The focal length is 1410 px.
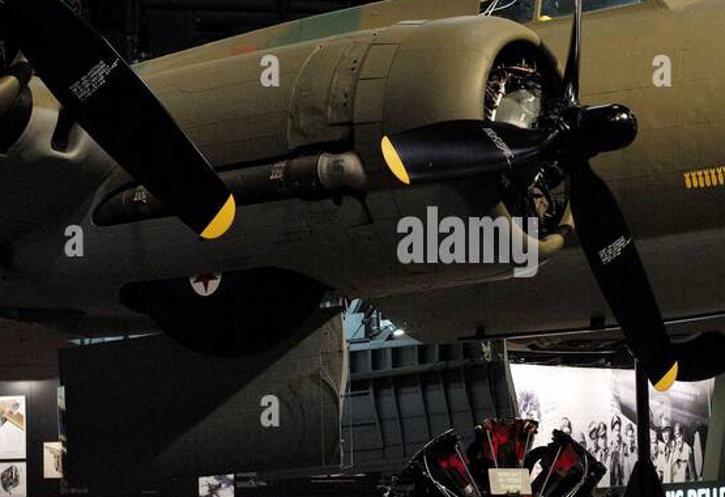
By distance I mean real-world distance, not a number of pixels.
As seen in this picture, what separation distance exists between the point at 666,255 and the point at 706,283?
0.49m

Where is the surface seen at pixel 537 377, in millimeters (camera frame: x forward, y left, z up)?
(21162, -2644, -1943)

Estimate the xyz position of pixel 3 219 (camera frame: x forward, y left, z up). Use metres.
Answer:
(10.32, 2.55, 0.20)

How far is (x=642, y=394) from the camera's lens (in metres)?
14.8

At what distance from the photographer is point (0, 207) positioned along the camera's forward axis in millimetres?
10061

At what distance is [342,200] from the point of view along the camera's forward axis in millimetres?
9461

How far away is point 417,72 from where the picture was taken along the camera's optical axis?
359 inches

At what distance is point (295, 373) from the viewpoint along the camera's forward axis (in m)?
10.5

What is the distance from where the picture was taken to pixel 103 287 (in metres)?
10.7

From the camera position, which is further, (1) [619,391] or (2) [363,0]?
(2) [363,0]

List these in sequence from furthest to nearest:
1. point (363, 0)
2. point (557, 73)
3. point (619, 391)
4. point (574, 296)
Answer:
1. point (363, 0)
2. point (619, 391)
3. point (574, 296)
4. point (557, 73)

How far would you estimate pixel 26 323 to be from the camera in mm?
12166

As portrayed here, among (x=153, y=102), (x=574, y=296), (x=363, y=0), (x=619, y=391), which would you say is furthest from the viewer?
(x=363, y=0)

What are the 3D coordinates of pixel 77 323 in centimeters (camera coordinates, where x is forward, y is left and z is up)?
(1212, 239, -64)

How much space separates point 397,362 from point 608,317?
636 centimetres

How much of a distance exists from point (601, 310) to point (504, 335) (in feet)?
3.29

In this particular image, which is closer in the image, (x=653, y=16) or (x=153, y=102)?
(x=153, y=102)

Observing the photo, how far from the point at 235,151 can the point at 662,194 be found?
10.9ft

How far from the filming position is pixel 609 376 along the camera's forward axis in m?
22.5

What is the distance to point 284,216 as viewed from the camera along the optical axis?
9.66 metres

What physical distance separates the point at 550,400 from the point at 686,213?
36.1ft

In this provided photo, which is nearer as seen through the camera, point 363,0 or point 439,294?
point 439,294

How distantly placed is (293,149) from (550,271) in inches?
119
